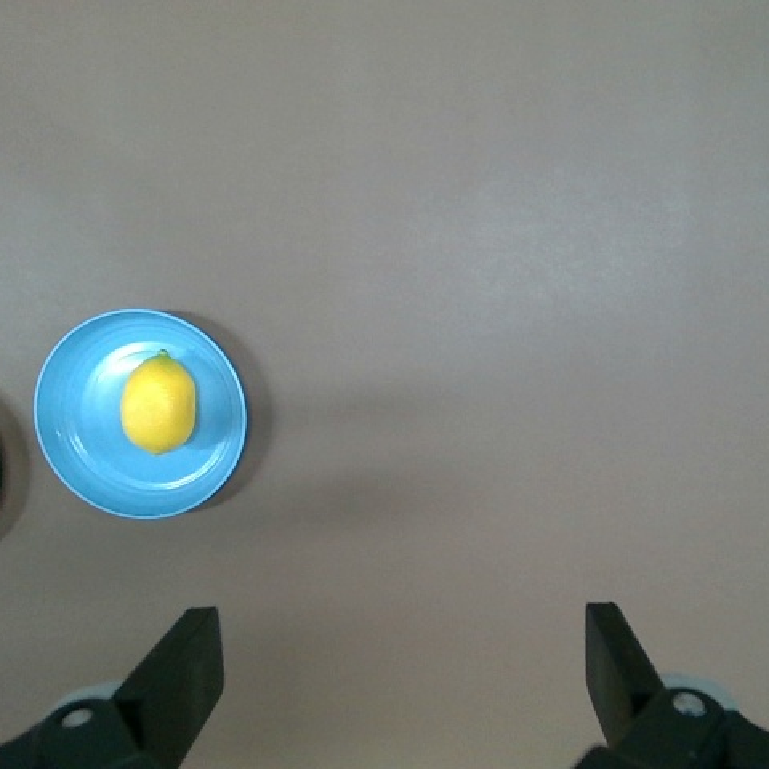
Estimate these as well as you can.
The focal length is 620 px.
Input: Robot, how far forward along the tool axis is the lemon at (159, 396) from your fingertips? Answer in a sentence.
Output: Moving straight along its axis, the tool tip reaches the level of the lemon at (159, 396) after 37.8cm.
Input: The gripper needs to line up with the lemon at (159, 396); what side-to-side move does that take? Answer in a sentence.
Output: Relative to the jaws, the side-to-side position of the lemon at (159, 396) is 23.4cm to the left.
